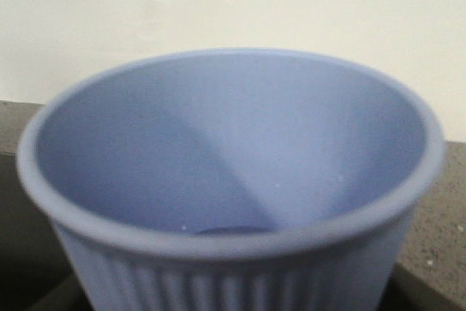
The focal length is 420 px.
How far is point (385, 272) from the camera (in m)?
0.08
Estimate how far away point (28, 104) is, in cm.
42.8
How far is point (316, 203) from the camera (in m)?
0.12
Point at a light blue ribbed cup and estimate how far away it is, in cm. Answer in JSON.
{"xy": [305, 152], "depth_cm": 12.3}
